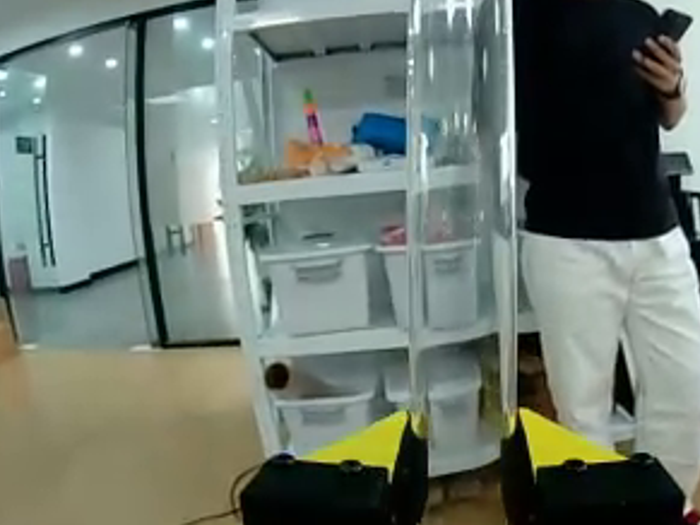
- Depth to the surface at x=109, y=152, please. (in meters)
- about 3.60 m
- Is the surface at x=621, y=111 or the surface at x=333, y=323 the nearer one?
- the surface at x=621, y=111
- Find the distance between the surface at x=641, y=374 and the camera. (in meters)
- about 1.00 m
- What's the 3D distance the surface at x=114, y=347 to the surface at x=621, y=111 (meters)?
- about 3.55 m
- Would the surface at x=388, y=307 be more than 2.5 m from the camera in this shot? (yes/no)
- no
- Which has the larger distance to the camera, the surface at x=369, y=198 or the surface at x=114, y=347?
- the surface at x=114, y=347
